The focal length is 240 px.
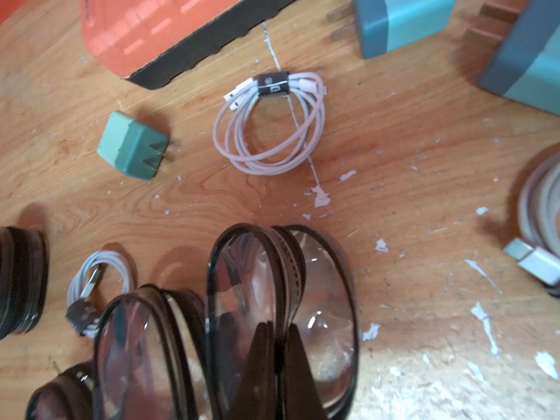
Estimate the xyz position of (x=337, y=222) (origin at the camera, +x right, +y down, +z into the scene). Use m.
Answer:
(0.034, 0.007, 0.140)

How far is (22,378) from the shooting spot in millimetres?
244

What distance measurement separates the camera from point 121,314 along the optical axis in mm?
153

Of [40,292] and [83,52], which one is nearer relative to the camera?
[40,292]

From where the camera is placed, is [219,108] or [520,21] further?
[219,108]

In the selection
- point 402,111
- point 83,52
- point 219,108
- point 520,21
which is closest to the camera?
point 520,21

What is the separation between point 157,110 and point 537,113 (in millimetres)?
257

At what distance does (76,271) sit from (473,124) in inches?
12.89

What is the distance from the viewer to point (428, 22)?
11.8 cm

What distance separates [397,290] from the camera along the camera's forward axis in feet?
0.406

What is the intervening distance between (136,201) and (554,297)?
0.268 meters

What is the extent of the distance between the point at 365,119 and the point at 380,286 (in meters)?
0.090

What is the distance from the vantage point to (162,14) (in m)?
0.147

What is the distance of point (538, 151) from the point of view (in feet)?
0.354

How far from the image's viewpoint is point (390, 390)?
122mm

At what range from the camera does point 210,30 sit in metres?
0.164

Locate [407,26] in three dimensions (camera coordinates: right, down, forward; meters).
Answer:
(0.067, -0.090, 0.119)

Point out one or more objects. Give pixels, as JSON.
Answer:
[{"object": "white cables", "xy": [270, 127]}, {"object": "black-rimmed pouches", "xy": [0, 284]}]
